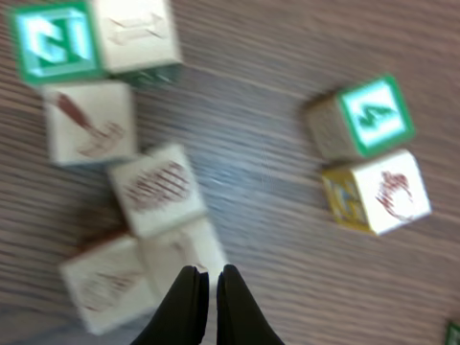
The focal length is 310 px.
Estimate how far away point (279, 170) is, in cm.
16.3
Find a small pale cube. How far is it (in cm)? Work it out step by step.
Pixel: (89, 106)
Opposite edges: (48, 126), (134, 118)
Apparent span = √((134 − 48)² + (126 − 118)²) = 86 px
Real span ≈ 3.2 cm
Distance = focal length × real span ÷ apparent span = 310 × 3.2 ÷ 86 = 11.5 cm
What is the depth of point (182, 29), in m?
0.156
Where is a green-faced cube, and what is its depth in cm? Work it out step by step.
Pixel: (362, 125)
Opposite edges: (348, 89), (373, 156)
Apparent span = √((373 − 348)² + (156 − 89)²) = 72 px
Real span ≈ 3.1 cm
Distance = focal length × real span ÷ apparent span = 310 × 3.1 ÷ 72 = 13.3 cm
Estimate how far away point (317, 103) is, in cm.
16.6
